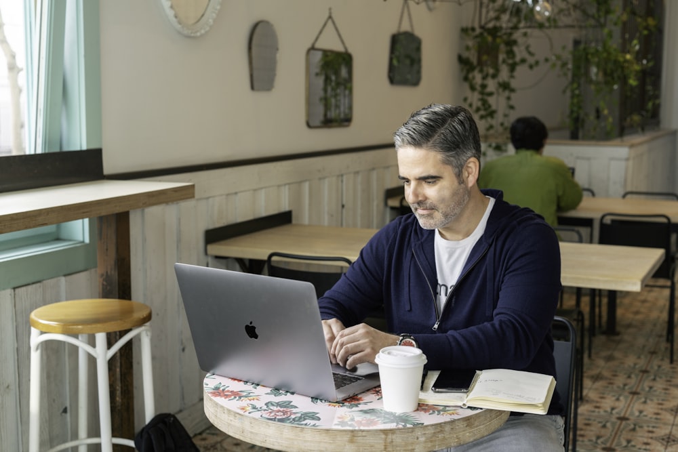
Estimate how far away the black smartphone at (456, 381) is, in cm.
176.5
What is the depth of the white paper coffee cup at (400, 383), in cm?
159.2
